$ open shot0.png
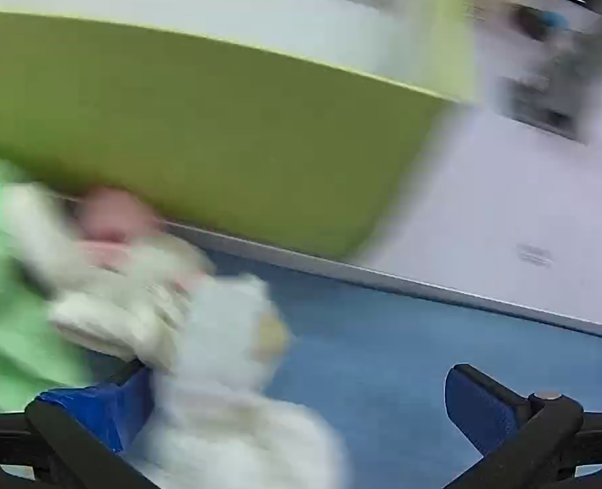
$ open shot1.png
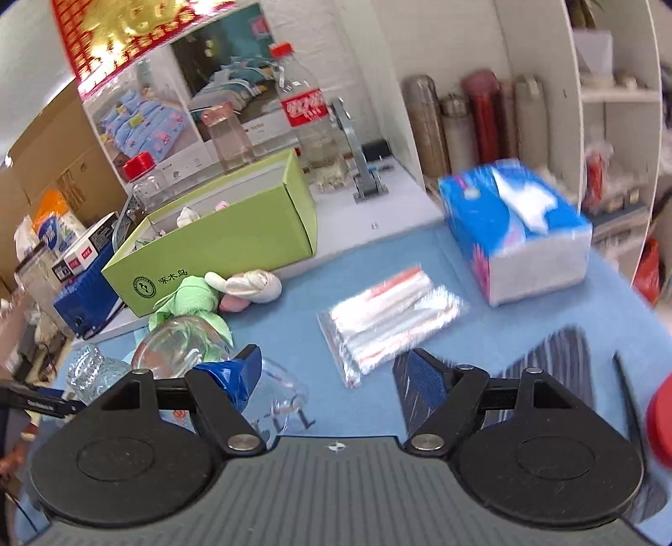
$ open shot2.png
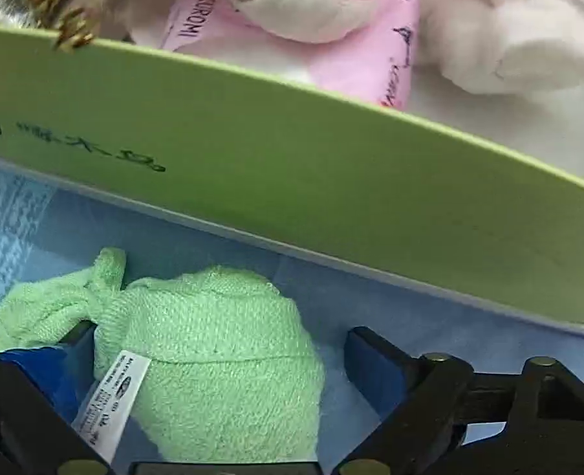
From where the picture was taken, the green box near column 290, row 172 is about 9.7 cm away.
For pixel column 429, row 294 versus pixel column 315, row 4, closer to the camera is pixel column 315, row 4.
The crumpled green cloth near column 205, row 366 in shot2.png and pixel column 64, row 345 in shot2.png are 3.4 cm apart.
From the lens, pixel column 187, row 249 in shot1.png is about 32.0 cm away.
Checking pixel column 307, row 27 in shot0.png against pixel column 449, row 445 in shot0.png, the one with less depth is pixel column 449, row 445 in shot0.png.
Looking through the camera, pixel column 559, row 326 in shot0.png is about 18.2 cm away.
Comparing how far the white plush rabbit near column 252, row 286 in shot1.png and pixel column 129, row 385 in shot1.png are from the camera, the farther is the white plush rabbit near column 252, row 286 in shot1.png.
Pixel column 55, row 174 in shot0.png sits 15.3 cm from the camera.
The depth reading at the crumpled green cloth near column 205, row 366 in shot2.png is 11.2 cm.
